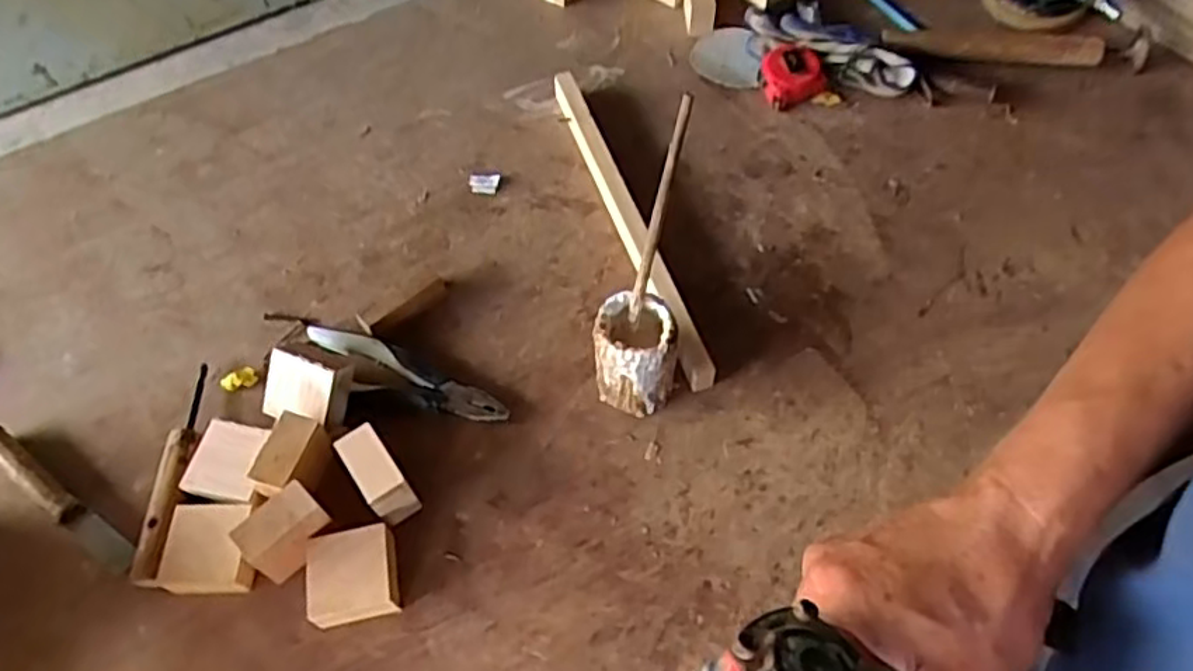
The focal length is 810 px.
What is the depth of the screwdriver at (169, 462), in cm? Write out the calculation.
Edge pixels: (204, 362), (140, 586)
Actual size across the view ≈ 18.9 cm
Size in pixels = √((204 - 140)² + (586 - 362)²) = 233 px
Depth = focal length · actual size / size in pixels = 810 · 18.9 / 233 = 65.7 cm
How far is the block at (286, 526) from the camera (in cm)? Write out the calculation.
Edge pixels: (249, 565), (317, 502)
Actual size across the view ≈ 6.8 cm
Size in pixels = √((317 - 249)² + (565 - 502)²) = 93 px
Depth = focal length · actual size / size in pixels = 810 · 6.8 / 93 = 59.2 cm
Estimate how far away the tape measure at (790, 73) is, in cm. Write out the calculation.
Edge pixels: (761, 77), (827, 78)
Actual size across the view ≈ 6.9 cm
Size in pixels = √((827 - 761)² + (78 - 77)²) = 66 px
Depth = focal length · actual size / size in pixels = 810 · 6.9 / 66 = 84.7 cm
